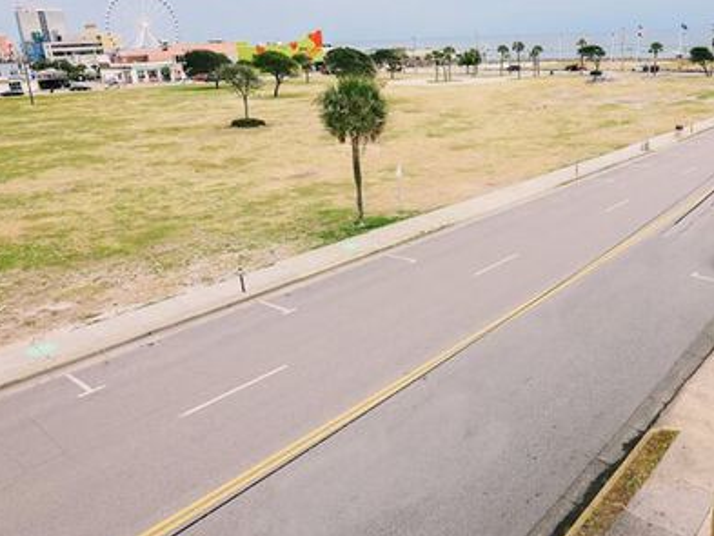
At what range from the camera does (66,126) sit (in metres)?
67.6

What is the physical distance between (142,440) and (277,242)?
12.4 meters

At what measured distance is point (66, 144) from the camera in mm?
55661

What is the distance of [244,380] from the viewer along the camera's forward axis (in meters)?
15.1

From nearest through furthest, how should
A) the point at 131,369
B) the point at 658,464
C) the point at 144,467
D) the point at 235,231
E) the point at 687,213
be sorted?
the point at 658,464 < the point at 144,467 < the point at 131,369 < the point at 687,213 < the point at 235,231

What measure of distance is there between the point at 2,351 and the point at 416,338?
10.6 m

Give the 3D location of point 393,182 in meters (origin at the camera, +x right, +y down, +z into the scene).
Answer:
(2.14, -4.84, 34.28)

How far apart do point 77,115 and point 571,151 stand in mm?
60526

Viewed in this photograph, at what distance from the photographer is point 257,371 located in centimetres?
1546

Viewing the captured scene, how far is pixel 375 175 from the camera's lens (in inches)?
1447

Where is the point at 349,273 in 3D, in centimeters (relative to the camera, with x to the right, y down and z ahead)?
(-14, 14, 2126)

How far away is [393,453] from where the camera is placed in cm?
1202

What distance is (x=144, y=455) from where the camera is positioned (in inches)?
512

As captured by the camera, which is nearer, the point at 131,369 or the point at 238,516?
the point at 238,516

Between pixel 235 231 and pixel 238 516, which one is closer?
pixel 238 516

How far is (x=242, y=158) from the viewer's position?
44505mm

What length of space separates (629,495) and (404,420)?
4.65 metres

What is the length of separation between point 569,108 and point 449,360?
57.4 metres

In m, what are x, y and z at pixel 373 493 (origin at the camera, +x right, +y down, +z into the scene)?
(0.36, 3.90, 11.14)

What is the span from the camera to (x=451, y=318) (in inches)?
667

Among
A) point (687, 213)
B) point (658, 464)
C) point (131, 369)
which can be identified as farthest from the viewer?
point (687, 213)

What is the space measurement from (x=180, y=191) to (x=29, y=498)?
25.0m

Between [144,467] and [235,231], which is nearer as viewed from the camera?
[144,467]
